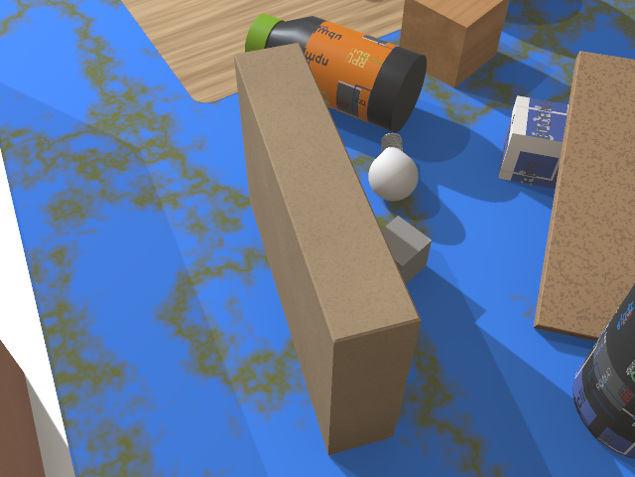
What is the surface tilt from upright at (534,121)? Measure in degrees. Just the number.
90
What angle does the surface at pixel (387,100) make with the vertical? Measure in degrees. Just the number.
24
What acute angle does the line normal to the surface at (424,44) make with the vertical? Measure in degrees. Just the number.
90
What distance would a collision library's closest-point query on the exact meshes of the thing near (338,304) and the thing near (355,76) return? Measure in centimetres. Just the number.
5.3
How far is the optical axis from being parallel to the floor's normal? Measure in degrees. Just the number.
37
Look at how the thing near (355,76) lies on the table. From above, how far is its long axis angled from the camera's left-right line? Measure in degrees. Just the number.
30
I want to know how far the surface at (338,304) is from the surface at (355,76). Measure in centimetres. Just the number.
19.8
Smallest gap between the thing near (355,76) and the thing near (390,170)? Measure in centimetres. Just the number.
0.6
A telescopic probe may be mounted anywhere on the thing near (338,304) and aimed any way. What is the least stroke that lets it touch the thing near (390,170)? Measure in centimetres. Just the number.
3.4
